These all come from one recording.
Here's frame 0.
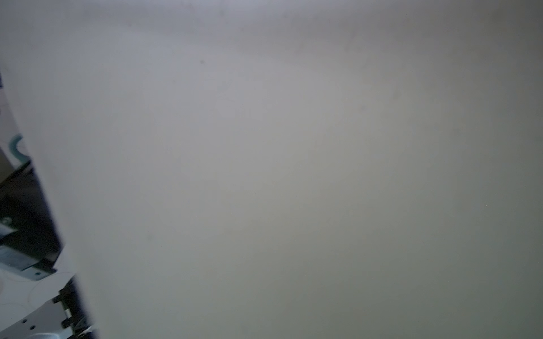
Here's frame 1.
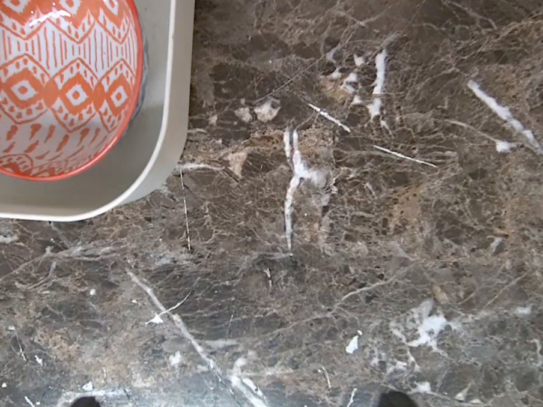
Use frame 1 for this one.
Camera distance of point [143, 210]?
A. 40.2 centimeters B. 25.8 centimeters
B
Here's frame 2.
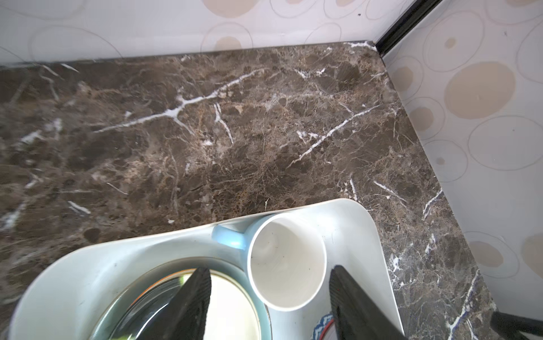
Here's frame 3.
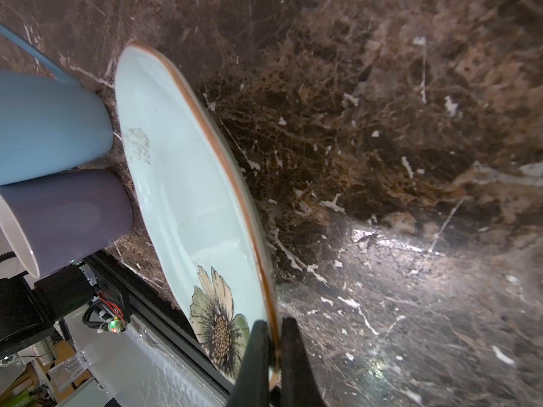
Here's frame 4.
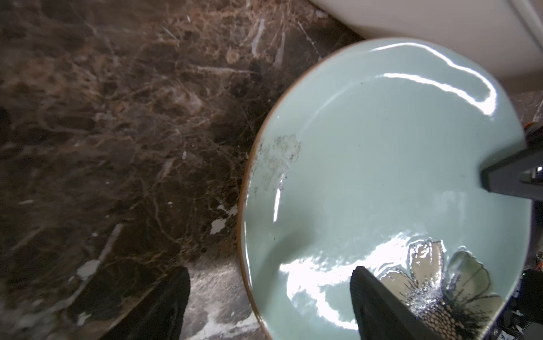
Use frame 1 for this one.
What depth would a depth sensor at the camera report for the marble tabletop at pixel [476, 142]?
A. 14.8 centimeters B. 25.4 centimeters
B
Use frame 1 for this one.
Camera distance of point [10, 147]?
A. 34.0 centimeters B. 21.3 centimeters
B
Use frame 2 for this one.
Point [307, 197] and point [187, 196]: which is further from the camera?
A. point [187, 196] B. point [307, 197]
B
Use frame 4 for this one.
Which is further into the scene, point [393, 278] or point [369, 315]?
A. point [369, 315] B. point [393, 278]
B
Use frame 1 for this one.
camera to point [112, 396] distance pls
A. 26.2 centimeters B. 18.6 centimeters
A
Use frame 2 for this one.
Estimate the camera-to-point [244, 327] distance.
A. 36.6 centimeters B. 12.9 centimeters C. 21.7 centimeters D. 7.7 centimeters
C
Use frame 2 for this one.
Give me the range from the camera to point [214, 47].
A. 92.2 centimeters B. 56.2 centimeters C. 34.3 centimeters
C
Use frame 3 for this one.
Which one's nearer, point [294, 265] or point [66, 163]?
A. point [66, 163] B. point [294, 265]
B
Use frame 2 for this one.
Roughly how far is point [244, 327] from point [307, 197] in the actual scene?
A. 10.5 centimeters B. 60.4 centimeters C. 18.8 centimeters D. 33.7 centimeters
C
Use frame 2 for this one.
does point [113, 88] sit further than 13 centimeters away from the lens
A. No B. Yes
B
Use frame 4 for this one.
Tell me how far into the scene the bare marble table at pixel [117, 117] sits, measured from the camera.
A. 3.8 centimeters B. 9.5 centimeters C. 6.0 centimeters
B
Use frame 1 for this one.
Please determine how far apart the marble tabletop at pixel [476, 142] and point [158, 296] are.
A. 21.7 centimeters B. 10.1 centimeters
A
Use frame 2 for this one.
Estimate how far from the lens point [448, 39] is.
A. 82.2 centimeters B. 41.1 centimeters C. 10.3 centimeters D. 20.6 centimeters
B
